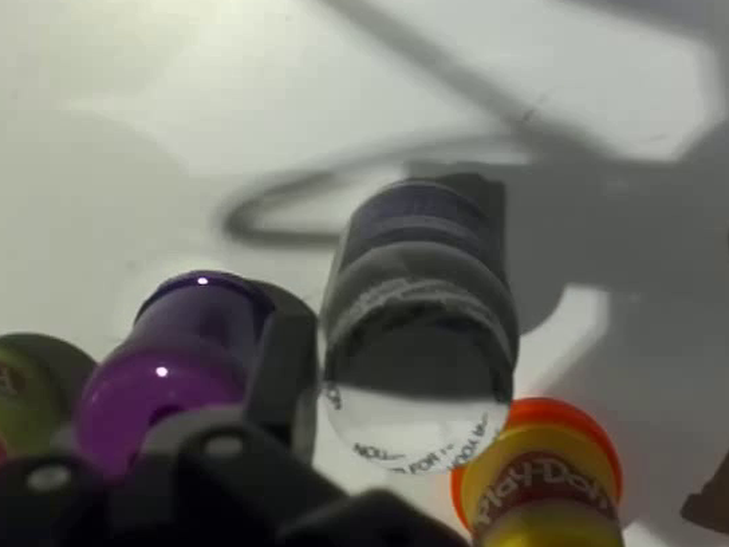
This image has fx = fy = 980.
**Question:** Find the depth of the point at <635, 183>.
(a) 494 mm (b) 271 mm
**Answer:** (b)

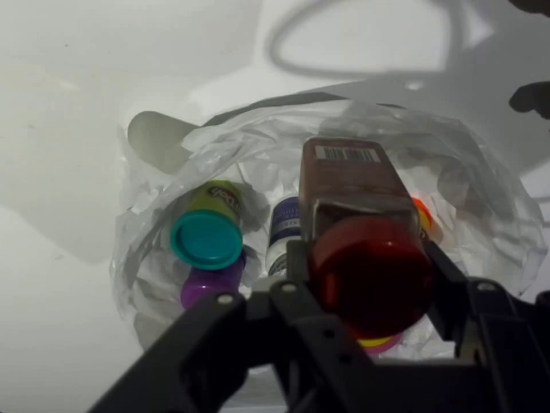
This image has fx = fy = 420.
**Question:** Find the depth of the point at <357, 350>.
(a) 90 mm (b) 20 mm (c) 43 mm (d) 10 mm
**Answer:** (a)

